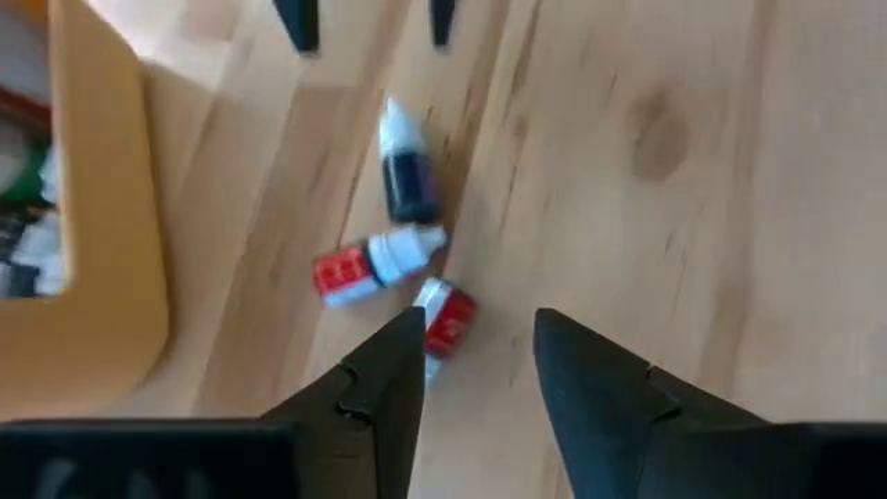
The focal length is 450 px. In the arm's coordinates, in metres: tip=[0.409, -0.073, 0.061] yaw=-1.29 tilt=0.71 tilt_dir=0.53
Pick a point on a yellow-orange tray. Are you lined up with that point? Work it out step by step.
Yellow-orange tray: at (97, 208)
Where the gripper would land if lowered vertically: (506, 353)
Error right in the image ≈ -0.140 m
Error up in the image ≈ 0.051 m
Image right, in the arm's axes = (cos(yaw), sin(yaw)) = (cos(-1.29), sin(-1.29)) = (0.277, -0.961)
Image up, in the arm's axes = (-sin(yaw), cos(yaw)) = (0.961, 0.277)
Move = error right × image right + error up × image up = -0.140 × (0.277, -0.961) + 0.051 × (0.961, 0.277) = (0.010, 0.149) m
Target = tip + move = (0.409, -0.073) + (0.010, 0.149) = (0.419, 0.076) m
Length of the move = √(0.010² + 0.149²) = 0.149 m
Lined up (within 0.02 m)? 0.149 ≥ 0.02, so no
